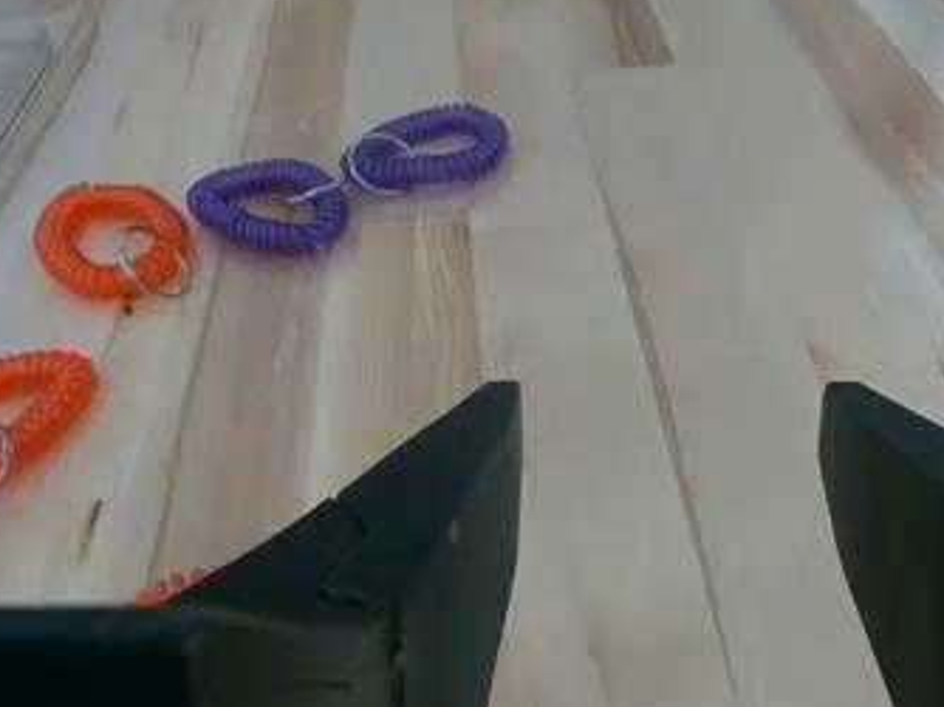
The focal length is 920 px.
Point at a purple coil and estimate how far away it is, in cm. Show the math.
Pixel: (264, 176)
Edge pixels: (190, 207), (349, 207)
Size in the image = 349 - 190 = 159 px
Physical size ~ 5.3 cm
Depth = focal length * physical size / size in the image = 920 * 5.3 / 159 = 30.7 cm
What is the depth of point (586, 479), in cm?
22.5
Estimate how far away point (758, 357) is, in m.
0.25
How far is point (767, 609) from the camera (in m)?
0.20
